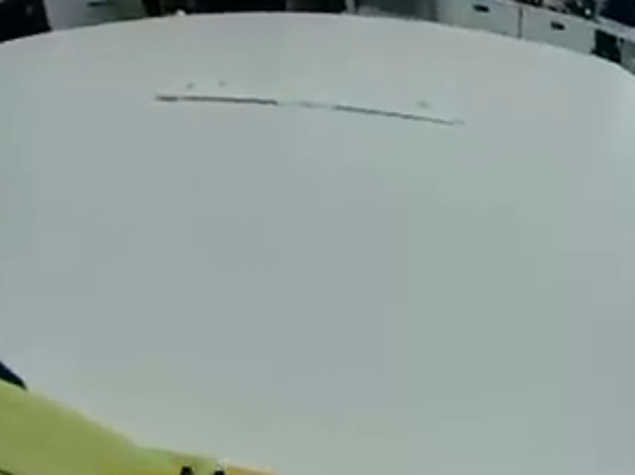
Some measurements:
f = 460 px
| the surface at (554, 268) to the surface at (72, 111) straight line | 44.8 centimeters |
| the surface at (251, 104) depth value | 39.9 centimeters |
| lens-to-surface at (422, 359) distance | 17.0 centimeters |
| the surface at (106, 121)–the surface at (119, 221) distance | 18.5 centimeters |
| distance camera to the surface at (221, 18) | 87.2 centimeters |
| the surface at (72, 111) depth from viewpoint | 41.3 centimeters |
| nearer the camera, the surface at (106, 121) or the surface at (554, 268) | the surface at (554, 268) |
